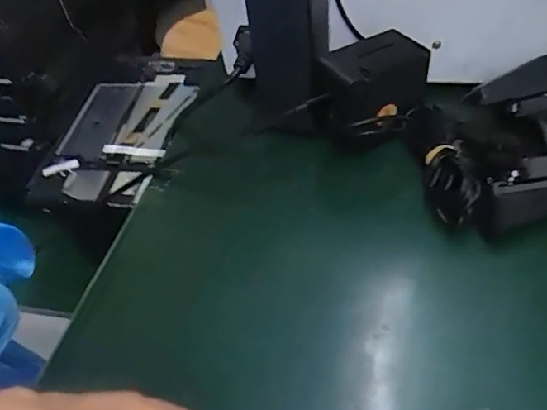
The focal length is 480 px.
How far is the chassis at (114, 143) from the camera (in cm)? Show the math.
Edge pixels: (29, 204), (200, 62)
Actual size ≈ 25.4 cm
Apparent size = √((200 − 29)² + (204 − 62)²) = 222 px
Distance from the camera = focal length × actual size / apparent size = 480 × 25.4 / 222 = 54.9 cm
